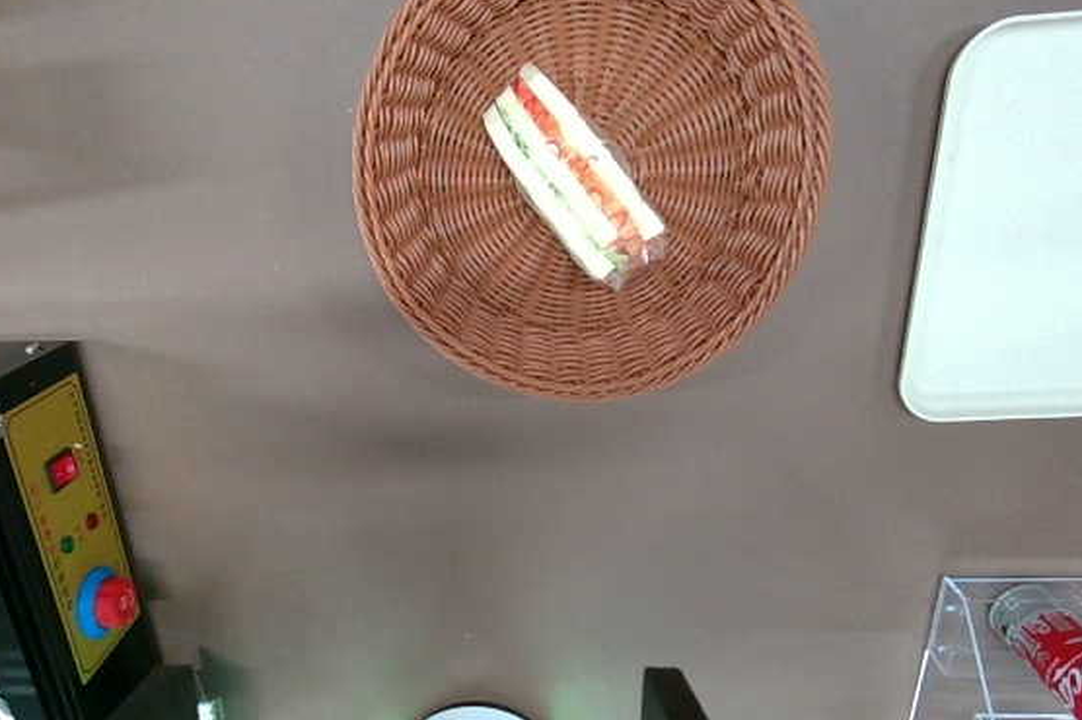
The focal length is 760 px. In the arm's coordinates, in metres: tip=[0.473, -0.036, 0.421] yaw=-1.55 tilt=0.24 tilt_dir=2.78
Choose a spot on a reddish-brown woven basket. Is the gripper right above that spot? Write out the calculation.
Reddish-brown woven basket: at (685, 57)
Spot straight below the gripper: (511, 294)
Offset right in the picture ≈ 0.110 m
Offset up in the picture ≈ 0.151 m
Picture right, in the arm's axes = (cos(yaw), sin(yaw)) = (cos(-1.55), sin(-1.55)) = (0.021, -1.000)
Picture up, in the arm's axes = (-sin(yaw), cos(yaw)) = (1.000, 0.021)
Move = offset right · picture right + offset up · picture up = 0.110 · (0.021, -1.000) + 0.151 · (1.000, 0.021) = (0.153, -0.107) m
Goal = tip + move = (0.473, -0.036) + (0.153, -0.107) = (0.626, -0.143) m
Length of the move = √(0.153² + (-0.107)²) = 0.187 m
Lined up (within 0.02 m)? 0.187 ≥ 0.02, so no
